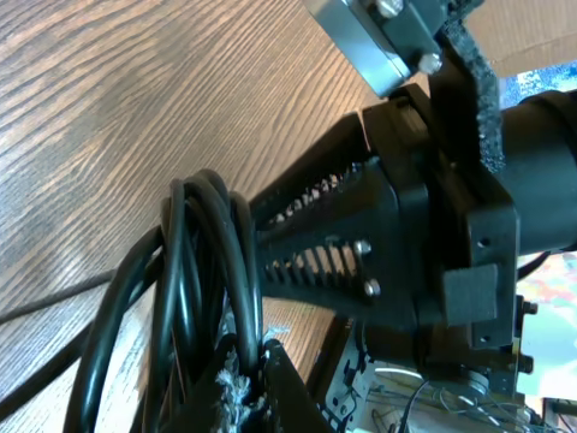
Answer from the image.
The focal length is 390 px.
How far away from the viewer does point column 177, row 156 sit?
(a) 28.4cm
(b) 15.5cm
(a) 28.4cm
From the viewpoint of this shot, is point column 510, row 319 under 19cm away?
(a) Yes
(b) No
(a) Yes
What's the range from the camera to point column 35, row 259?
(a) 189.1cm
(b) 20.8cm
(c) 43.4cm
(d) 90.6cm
(b) 20.8cm
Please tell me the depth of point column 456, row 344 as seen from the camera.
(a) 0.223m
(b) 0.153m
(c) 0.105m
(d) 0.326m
(d) 0.326m
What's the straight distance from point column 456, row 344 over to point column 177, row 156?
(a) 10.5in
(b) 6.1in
(a) 10.5in
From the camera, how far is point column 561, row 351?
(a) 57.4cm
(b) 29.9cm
(b) 29.9cm
